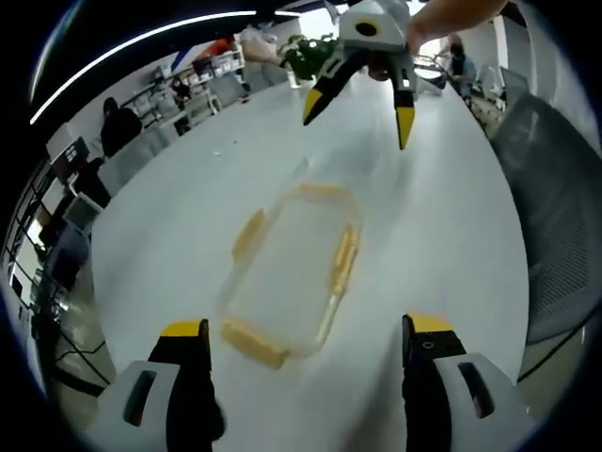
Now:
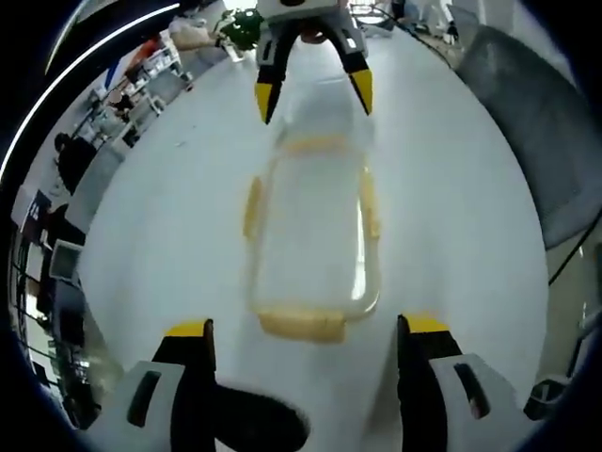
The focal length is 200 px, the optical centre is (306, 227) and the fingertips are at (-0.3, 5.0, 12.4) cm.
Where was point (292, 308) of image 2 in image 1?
[251, 329]
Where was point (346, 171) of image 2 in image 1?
[338, 226]
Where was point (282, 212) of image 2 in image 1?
[271, 247]
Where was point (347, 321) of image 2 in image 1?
[290, 355]
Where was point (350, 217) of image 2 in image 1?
[323, 270]
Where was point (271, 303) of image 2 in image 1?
[237, 320]
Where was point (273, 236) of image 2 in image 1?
[257, 267]
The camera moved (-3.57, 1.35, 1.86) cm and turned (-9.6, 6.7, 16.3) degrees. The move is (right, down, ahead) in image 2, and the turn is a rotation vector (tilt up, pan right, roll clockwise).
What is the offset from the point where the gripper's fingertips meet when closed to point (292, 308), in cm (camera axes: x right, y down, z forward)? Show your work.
In image 1: (251, 329)
Lens distortion: too large to triangulate
Estimated depth ≈ 14.9 cm
Right of the camera ≈ -1.1 cm
Down from the camera ≈ 6.4 cm
Offset = (right, down, depth) − fingertips = (-1.1, 6.4, 14.9) − (-0.3, 5.0, 12.4) = (-0.8, 1.4, 2.5) cm
Would closing now pinch that exact spot? no
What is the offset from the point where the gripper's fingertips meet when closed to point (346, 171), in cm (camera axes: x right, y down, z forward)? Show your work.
In image 1: (338, 226)
Lens distortion: small
Corrected for the turn = (338, 226) rotated by (9.6, -6.7, -16.3) degrees = (309, 187)
Parallax in x = 309 − 346 = -37 px
Pixels from centre = 309 − 306 = 3 px
Depth = (focal length × move right − pixels from centre × move ahead) ÷ parallax = (200 × (-3.57) − 3 × 1.86) ÷ (-37) = (-714 − 5.58) ÷ (-37) = -719.58 ÷ (-37) = 19.4 cm
Right of the camera ≈ 4.1 cm
Down from the camera ≈ -5.6 cm
Offset = (right, down, depth) − fingertips = (4.1, -5.6, 19.4) − (-0.3, 5.0, 12.4) = (4.4, -10.6, 7.0) cm
Would closing now pinch that exact spot? no
